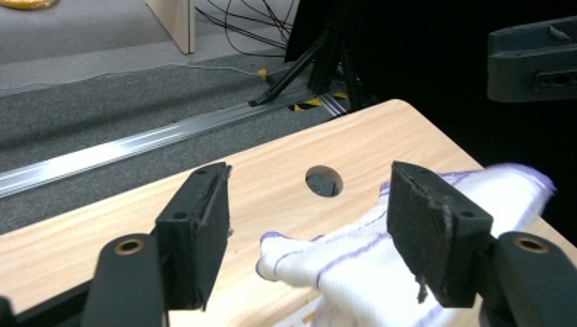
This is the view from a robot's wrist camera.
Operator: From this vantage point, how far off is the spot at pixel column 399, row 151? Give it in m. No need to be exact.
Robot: approx. 0.47 meters
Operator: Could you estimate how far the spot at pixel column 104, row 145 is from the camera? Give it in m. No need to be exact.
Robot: approx. 1.07 meters
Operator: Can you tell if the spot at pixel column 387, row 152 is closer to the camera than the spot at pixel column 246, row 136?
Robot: yes
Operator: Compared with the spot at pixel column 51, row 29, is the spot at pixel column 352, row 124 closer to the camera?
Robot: yes
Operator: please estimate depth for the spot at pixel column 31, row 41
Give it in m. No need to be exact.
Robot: approx. 1.32 meters
